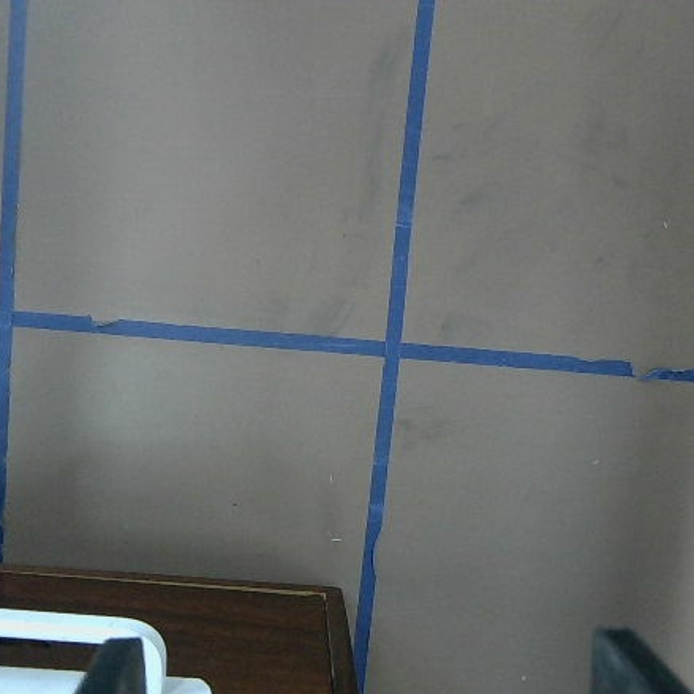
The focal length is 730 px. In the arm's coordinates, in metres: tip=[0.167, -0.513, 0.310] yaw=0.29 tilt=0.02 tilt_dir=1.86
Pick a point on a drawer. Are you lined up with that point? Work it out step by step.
Drawer: at (260, 648)
Where the gripper would land: (328, 436)
Error right in the picture ~ -0.040 m
Error up in the picture ~ -0.101 m
Picture right, in the arm's axes = (cos(yaw), sin(yaw)) = (cos(0.29), sin(0.29)) = (0.958, 0.286)
Picture up, in the arm's axes = (-sin(yaw), cos(yaw)) = (-0.286, 0.958)
Move = error right * picture right + error up * picture up = -0.040 * (0.958, 0.286) + (-0.101) * (-0.286, 0.958) = (-0.009, -0.108) m
New position = tip + move = (0.167, -0.513) + (-0.009, -0.108) = (0.158, -0.621) m
Distance to move = sqrt((-0.009)**2 + (-0.108)**2) = 0.108 m
Lined up (within 0.02 m)? 0.108 >= 0.02, so no
